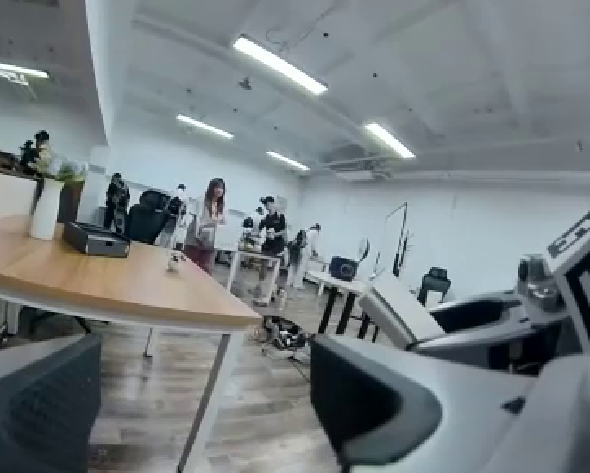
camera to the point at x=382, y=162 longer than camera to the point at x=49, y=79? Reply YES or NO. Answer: YES
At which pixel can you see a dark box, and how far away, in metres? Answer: x=95, y=237, 0.7m
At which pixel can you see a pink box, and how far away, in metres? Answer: pink box not found
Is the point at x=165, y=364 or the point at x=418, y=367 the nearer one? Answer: point at x=418, y=367
